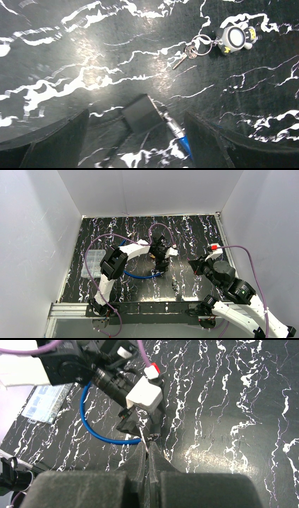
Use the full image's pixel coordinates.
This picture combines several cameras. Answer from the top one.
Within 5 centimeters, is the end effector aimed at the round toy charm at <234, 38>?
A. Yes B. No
B
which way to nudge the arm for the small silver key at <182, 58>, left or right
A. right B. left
A
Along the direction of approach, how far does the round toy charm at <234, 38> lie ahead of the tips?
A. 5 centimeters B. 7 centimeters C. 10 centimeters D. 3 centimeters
B
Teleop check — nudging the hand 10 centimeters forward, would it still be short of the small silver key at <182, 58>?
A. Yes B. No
B
